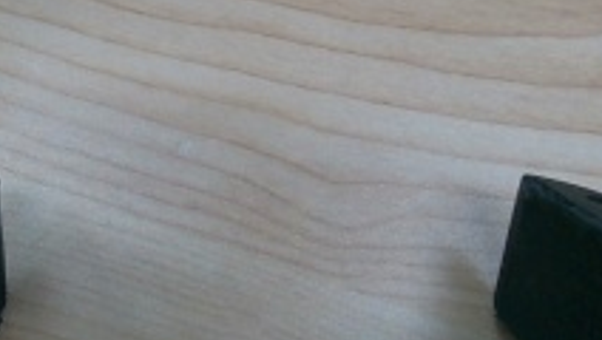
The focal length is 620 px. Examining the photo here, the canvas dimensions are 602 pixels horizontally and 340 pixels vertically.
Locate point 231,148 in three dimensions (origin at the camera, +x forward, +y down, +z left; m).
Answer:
(0.115, -0.004, 0.013)

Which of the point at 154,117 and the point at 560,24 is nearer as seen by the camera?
the point at 154,117

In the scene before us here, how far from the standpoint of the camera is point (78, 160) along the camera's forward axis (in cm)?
10.9

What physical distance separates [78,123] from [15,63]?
20mm

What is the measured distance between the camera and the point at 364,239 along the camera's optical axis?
0.110m

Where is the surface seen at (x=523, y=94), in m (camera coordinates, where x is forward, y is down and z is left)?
(0.130, -0.015, -0.042)

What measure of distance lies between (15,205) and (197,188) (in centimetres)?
3.3

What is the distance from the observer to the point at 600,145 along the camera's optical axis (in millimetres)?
127

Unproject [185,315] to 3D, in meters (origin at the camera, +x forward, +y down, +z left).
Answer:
(0.099, 0.024, 0.019)

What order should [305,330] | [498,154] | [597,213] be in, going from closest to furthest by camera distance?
[597,213] → [305,330] → [498,154]

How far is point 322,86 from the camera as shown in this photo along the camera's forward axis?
0.124 metres

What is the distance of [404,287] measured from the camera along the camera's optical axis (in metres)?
0.107

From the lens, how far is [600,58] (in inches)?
5.41

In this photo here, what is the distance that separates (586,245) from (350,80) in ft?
0.192

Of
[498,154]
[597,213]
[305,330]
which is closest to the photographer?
[597,213]

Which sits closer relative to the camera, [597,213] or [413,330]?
[597,213]

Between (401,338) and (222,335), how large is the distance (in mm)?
29

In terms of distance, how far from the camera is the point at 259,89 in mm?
122

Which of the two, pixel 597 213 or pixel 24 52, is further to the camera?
pixel 24 52

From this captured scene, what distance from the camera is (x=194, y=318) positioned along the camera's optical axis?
99 millimetres

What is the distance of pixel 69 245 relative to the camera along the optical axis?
101mm

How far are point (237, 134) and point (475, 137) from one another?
0.147 ft

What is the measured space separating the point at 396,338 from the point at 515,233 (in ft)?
0.084
